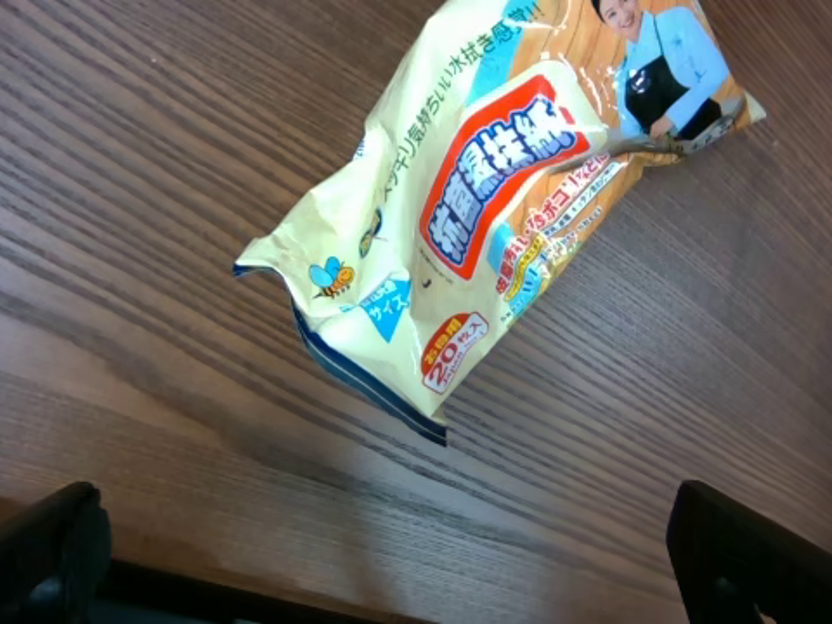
Ignoring sideways offset, the orange plastic-wrapped tissue pack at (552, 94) is ahead of the fingertips along the gripper's pointing direction by 0.151 metres.
For alignment with the orange plastic-wrapped tissue pack, the direction of travel is right.
From the wrist cam's viewpoint, getting the tool on the orange plastic-wrapped tissue pack means going up.
